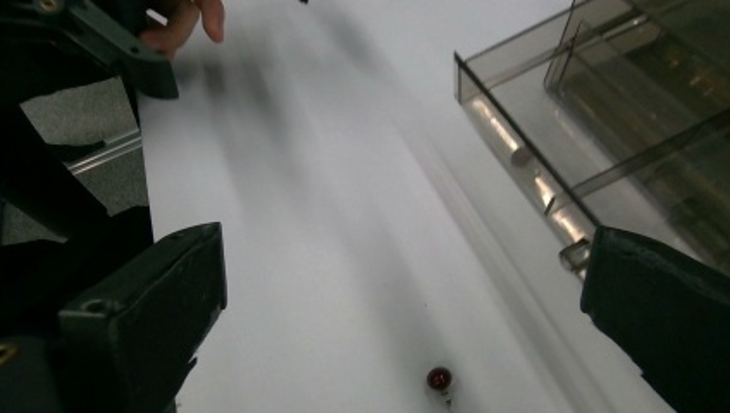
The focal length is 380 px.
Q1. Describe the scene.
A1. Two dark gripper jaws reach over a white surface, with a small dark red, round-headed object near the bottom. Clear plastic compartments or drawers sit at the upper right. At the upper left, a person's fingers are visible beside a dark device, with grey flooring below.

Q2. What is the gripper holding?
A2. The gripper is not holding anything; its jaws are open.

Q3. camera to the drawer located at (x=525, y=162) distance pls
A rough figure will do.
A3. approx. 6 inches

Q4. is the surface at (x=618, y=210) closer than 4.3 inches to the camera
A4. no

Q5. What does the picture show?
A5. An open dark gripper is above a white tabletop with a small red-headed item and clear plastic containers on it.

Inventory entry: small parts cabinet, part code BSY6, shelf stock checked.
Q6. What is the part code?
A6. BSY6

